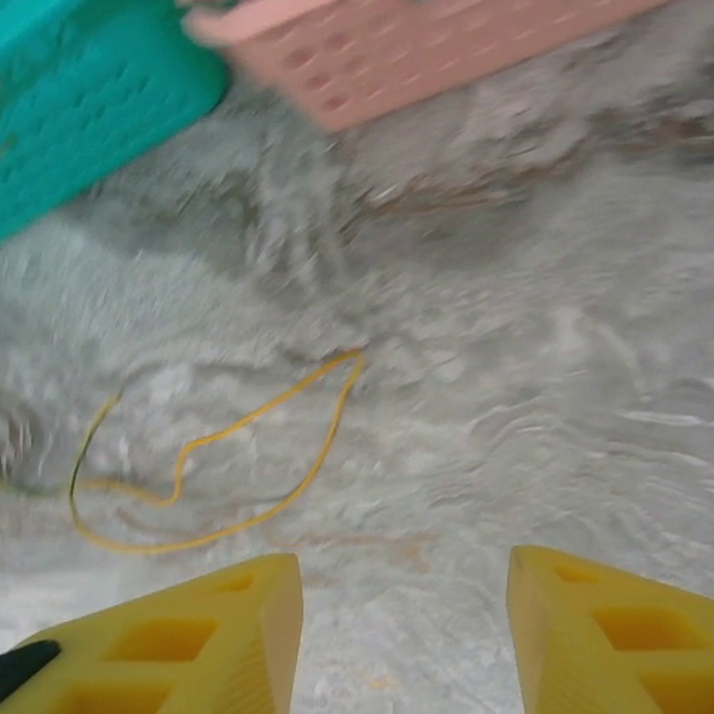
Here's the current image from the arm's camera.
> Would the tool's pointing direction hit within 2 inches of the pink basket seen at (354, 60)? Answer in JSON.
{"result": false}
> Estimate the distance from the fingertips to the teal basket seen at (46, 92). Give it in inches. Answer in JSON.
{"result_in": 8.3}
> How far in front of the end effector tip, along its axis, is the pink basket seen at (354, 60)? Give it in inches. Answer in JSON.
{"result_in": 6.1}
